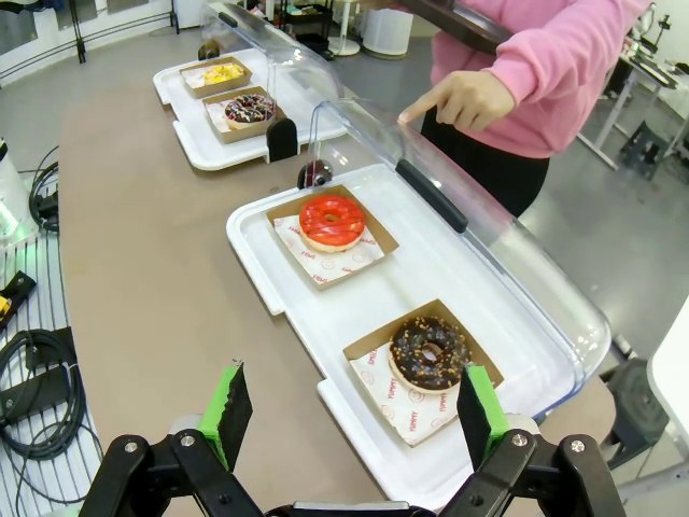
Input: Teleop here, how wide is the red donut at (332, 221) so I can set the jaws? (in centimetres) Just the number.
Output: 8.8
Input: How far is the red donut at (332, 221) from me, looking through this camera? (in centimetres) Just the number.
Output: 52.4
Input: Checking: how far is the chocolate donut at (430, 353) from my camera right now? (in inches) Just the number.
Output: 16.8
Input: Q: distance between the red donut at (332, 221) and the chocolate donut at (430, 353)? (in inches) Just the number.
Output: 8.6
